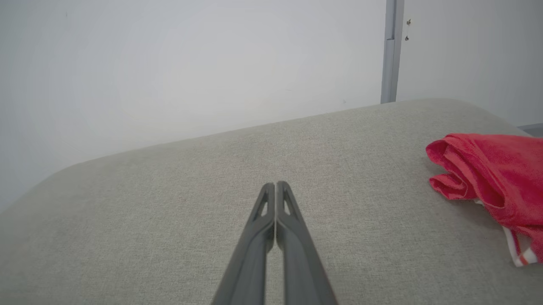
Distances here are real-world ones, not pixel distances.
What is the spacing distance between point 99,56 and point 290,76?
505 millimetres

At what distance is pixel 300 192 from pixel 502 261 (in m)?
0.190

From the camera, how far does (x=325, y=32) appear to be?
1.728 ft

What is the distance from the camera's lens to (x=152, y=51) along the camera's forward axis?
0.536 m

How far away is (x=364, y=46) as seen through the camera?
0.542m

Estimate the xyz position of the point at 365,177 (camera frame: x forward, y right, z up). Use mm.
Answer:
(261, 118, -31)

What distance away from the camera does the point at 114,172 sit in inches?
16.90

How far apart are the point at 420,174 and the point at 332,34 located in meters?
0.433

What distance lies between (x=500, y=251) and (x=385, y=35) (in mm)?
537

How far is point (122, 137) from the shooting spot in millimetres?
657

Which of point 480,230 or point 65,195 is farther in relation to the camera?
point 65,195

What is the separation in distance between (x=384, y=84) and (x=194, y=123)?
57.8cm

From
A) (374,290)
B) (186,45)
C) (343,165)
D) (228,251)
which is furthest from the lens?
(186,45)

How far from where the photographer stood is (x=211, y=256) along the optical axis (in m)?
0.223

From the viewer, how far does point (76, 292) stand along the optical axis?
0.739 feet

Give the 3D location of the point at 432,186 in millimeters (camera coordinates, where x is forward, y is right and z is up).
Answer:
(227, 178, -37)

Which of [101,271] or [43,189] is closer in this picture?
[101,271]

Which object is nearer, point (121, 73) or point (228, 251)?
point (228, 251)

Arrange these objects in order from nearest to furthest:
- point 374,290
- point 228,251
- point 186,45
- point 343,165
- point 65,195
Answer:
point 374,290 → point 228,251 → point 343,165 → point 65,195 → point 186,45

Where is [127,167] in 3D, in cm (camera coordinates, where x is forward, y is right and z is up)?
(43.8, -30.4, -3.1)

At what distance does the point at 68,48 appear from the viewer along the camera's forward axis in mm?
504

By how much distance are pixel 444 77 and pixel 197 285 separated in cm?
76.6

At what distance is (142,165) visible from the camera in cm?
42.1
